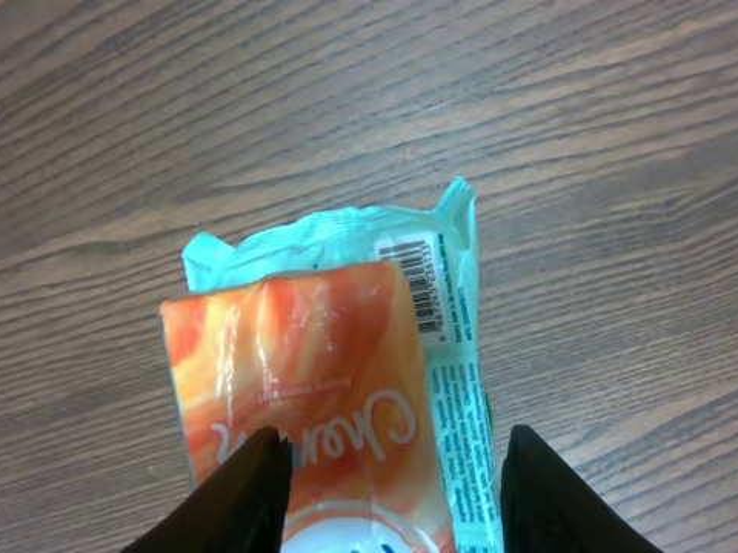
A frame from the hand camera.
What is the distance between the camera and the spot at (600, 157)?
~22.1 centimeters
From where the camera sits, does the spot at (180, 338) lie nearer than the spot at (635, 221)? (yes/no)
yes
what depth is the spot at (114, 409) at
~24.3 centimeters
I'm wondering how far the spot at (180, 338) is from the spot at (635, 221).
~20.2 centimeters
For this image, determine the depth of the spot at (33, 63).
~23.5 centimeters
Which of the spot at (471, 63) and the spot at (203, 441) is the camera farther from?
the spot at (471, 63)
